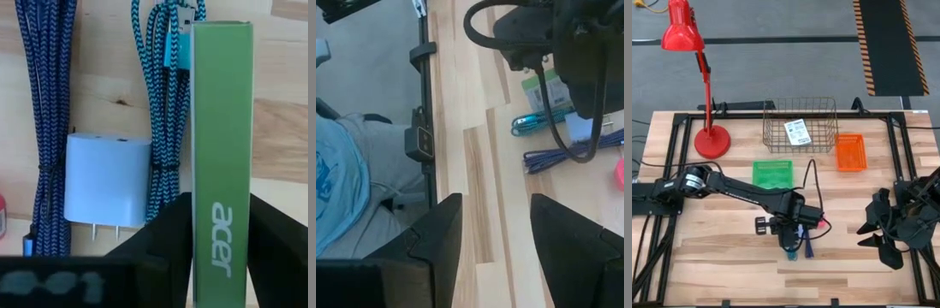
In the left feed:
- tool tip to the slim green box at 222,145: 4 centimetres
